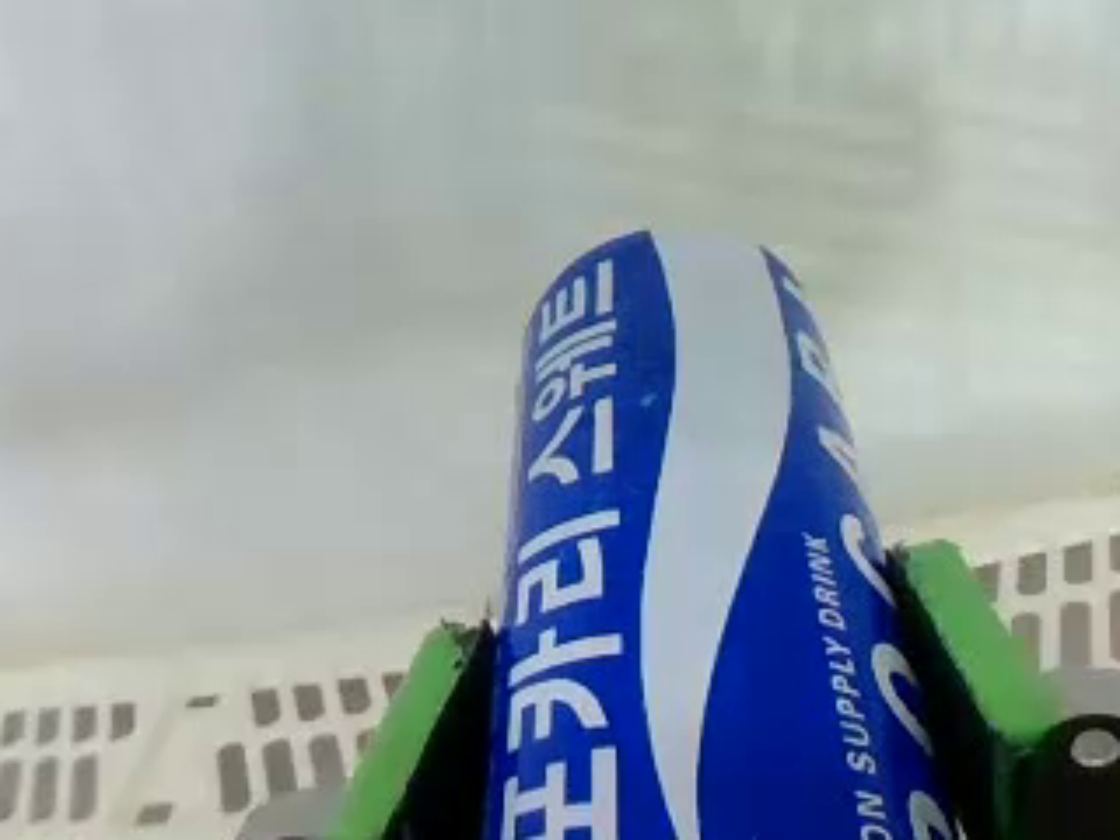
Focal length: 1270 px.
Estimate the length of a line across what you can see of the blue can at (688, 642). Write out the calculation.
Real size: about 4.1 cm
Edges: (502, 642), (897, 642)
Apparent size = 897 - 502 = 395 px
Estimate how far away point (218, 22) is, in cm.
26.0
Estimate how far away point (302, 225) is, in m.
0.274
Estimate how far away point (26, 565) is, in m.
0.299
